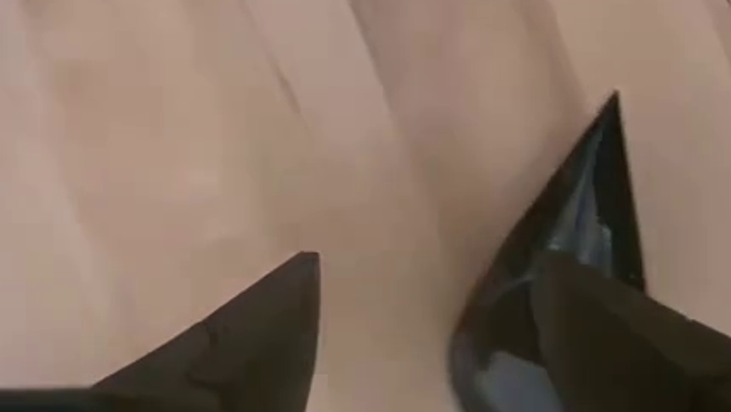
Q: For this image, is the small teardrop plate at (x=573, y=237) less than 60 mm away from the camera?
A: No.
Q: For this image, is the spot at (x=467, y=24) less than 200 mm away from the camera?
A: Yes.
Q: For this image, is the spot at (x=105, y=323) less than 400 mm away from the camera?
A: Yes.
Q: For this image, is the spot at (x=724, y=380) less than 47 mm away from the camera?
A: No.
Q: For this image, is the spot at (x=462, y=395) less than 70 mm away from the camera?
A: No.
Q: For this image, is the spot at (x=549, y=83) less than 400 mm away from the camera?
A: Yes.
